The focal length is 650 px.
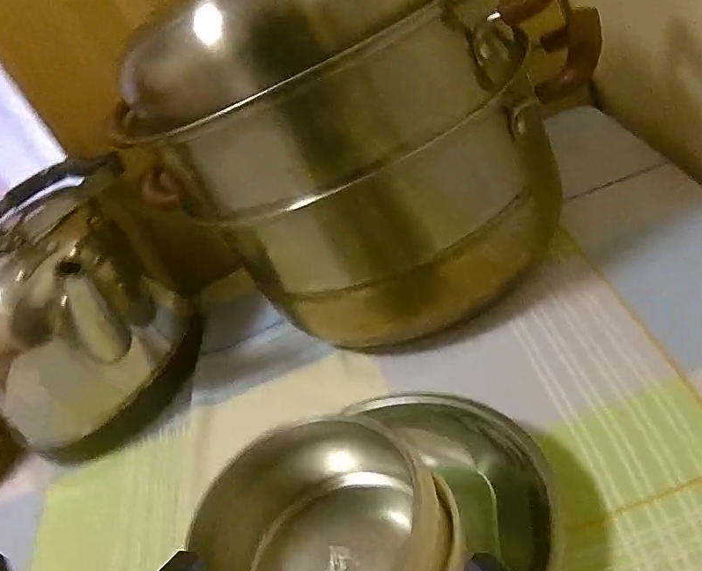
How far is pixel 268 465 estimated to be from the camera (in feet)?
0.994

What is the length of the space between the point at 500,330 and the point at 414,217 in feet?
0.358

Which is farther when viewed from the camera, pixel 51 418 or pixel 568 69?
pixel 51 418

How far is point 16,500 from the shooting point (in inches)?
22.41

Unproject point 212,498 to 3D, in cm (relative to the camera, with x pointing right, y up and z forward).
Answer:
(-6.6, -10.0, 29.7)

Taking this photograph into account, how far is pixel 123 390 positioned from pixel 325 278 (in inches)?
8.85

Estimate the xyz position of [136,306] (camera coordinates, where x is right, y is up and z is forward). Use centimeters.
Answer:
(-18.6, -1.4, 55.5)

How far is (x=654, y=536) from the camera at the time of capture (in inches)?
11.35

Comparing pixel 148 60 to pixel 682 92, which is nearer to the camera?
pixel 148 60

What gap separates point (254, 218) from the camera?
421 mm

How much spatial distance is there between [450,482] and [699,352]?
0.572 feet

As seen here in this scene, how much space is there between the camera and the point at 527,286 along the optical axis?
0.478 meters

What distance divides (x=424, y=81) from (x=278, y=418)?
0.886 feet

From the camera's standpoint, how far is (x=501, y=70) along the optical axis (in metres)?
0.392

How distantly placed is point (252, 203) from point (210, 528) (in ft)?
0.698

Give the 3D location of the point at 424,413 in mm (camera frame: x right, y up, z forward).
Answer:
(43, -75, 382)

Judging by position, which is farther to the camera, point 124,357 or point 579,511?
point 124,357

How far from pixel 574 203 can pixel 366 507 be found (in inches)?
13.50

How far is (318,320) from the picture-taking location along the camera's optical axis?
0.480m

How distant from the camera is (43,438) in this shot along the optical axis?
1.811ft

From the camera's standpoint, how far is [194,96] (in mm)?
387

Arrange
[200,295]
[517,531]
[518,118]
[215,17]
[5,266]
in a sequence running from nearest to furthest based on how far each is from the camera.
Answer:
1. [517,531]
2. [215,17]
3. [518,118]
4. [5,266]
5. [200,295]

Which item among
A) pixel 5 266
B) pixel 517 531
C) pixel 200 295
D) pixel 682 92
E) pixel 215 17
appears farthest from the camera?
pixel 200 295
